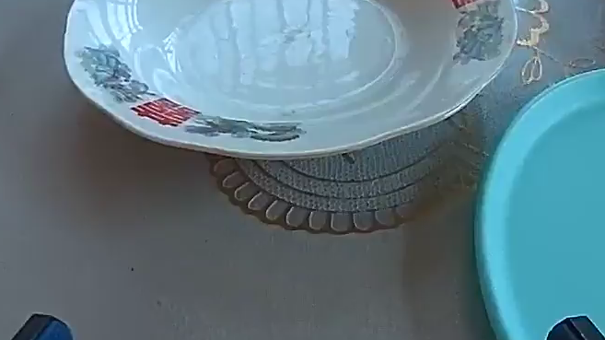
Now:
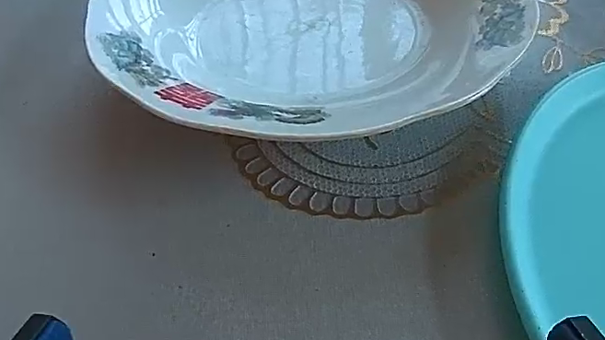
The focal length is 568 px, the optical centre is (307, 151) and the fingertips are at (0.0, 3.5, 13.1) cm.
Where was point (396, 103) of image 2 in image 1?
[373, 118]
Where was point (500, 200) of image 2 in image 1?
[476, 214]
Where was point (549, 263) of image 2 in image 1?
[525, 275]
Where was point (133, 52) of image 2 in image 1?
[112, 67]
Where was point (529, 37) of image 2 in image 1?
[507, 49]
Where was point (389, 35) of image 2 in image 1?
[368, 47]
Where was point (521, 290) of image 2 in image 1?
[495, 304]
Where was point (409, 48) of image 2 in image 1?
[386, 61]
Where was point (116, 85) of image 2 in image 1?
[93, 101]
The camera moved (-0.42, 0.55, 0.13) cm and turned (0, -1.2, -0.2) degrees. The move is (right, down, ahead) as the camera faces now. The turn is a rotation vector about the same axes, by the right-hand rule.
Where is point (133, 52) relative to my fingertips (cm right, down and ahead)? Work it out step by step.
Match in image 1: (112, 67)
Lens distortion: small
Without the rotation = (112, 67) rotated by (0, 1.2, 0.2) degrees = (125, 67)
Parallax in y = 67 - 52 = 15 px
Pixels from centre = 67 - 151 = -84 px
Depth = (focal length * move down - pixels from centre * move ahead) / parallax = (568 * 0.55 - (-84) * 0.13) / 15 = (312.4 - (-10.92)) / 15 = 323.32 / 15 = 21.6 cm
Right of the camera ≈ -6.9 cm
Down from the camera ≈ -3.9 cm
From the fingertips = (right, down, depth) - fingertips = (-6.9, -3.9, 21.6) - (0.0, 3.5, 13.1) = (-6.9, -7.4, 8.5) cm
Between the fingers? no
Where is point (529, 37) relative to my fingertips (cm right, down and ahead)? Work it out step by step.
Match in image 1: (507, 49)
Lens distortion: too large to triangulate
Depth by eye ≈ 20.4 cm
Right of the camera ≈ 8.6 cm
Down from the camera ≈ -4.4 cm
From the fingertips = (right, down, depth) - fingertips = (8.6, -4.4, 20.4) - (0.0, 3.5, 13.1) = (8.6, -7.9, 7.3) cm
Between the fingers? no
